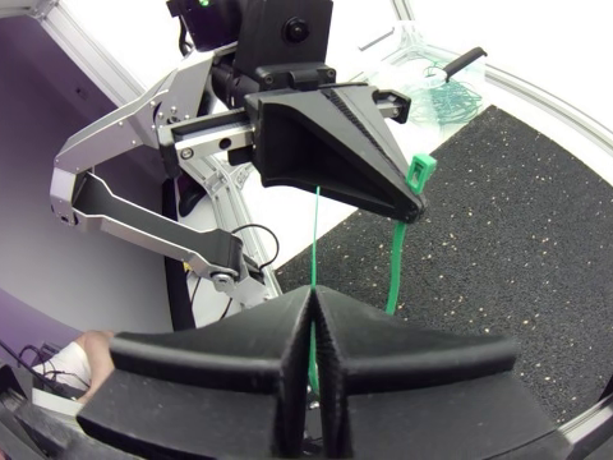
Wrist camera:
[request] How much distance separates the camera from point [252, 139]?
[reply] About 0.144 m.
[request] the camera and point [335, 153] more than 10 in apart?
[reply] No
